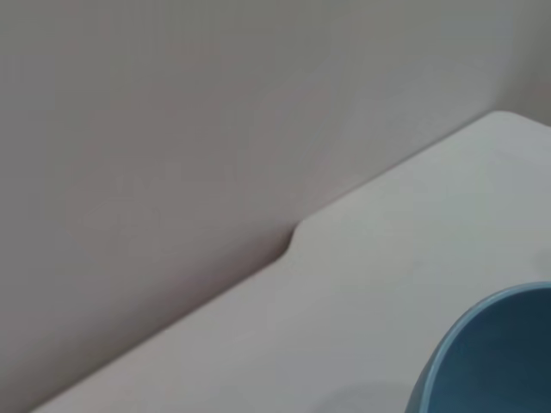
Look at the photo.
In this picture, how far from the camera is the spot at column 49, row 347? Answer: Close to 13.5 inches.
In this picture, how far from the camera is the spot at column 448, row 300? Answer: Close to 16.2 inches.
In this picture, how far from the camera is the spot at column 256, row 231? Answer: Close to 17.3 inches.
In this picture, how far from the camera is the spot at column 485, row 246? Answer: Close to 18.3 inches.
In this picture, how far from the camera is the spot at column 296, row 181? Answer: Close to 17.4 inches.
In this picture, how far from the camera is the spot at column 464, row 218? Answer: Close to 19.5 inches.
